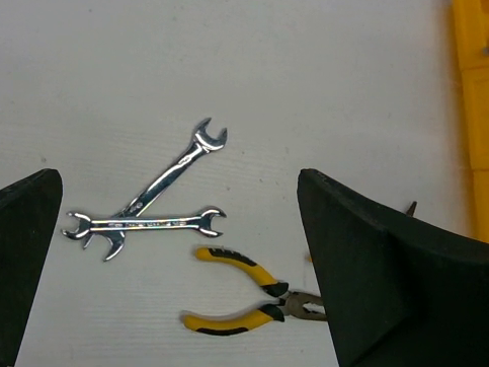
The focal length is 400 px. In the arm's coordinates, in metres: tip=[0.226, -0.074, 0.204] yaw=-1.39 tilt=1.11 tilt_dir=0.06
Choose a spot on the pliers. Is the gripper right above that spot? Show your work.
Pliers: pixel (294, 301)
Spot straight below the gripper: (128, 202)
Error right in the picture: about 0.157 m
Error up in the picture: about -0.092 m
Picture right, in the arm's axes = (cos(yaw), sin(yaw)) = (cos(-1.39), sin(-1.39)) = (0.180, -0.984)
Picture up, in the arm's axes = (-sin(yaw), cos(yaw)) = (0.984, 0.180)
Move = error right * picture right + error up * picture up = 0.157 * (0.180, -0.984) + (-0.092) * (0.984, 0.180) = (-0.062, -0.171) m
Target = tip + move = (0.226, -0.074) + (-0.062, -0.171) = (0.164, -0.245) m
Length of the move = sqrt((-0.062)^2 + (-0.171)^2) = 0.182 m
Lined up (within 0.02 m)? 0.182 >= 0.02, so no
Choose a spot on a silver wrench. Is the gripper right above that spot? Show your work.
Silver wrench: pixel (113, 227)
Spot straight below the gripper: (128, 202)
Error right in the picture: about -0.012 m
Error up in the picture: about -0.022 m
Picture right, in the arm's axes = (cos(yaw), sin(yaw)) = (cos(-1.39), sin(-1.39)) = (0.180, -0.984)
Picture up, in the arm's axes = (-sin(yaw), cos(yaw)) = (0.984, 0.180)
Move = error right * picture right + error up * picture up = -0.012 * (0.180, -0.984) + (-0.022) * (0.984, 0.180) = (-0.024, 0.008) m
Target = tip + move = (0.226, -0.074) + (-0.024, 0.008) = (0.202, -0.066) m
Length of the move = sqrt((-0.024)^2 + 0.008^2) = 0.025 m
Lined up (within 0.02 m)? 0.025 >= 0.02, so no
